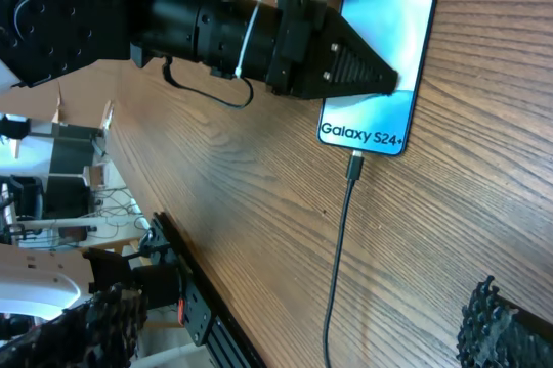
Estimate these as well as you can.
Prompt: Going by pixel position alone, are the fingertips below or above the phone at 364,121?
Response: The fingertips appear below the phone at 364,121 in the photo.

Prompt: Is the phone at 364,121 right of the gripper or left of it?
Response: The phone at 364,121 is positioned to the gripper's right.

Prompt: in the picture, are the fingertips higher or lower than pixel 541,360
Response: In the picture, the fingertips appear higher than pixel 541,360.

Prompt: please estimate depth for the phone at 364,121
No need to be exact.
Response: Along the camera's viewing axis, the phone at 364,121 is 30 centimetres out.

